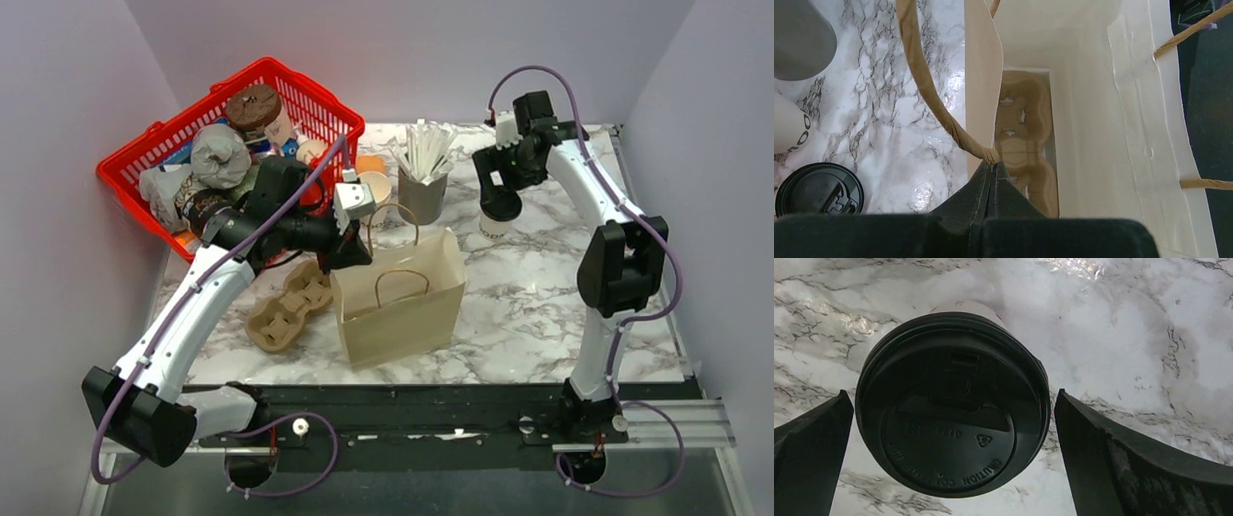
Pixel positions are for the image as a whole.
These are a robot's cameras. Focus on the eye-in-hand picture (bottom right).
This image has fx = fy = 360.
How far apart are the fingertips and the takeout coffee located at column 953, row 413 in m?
0.009 meters
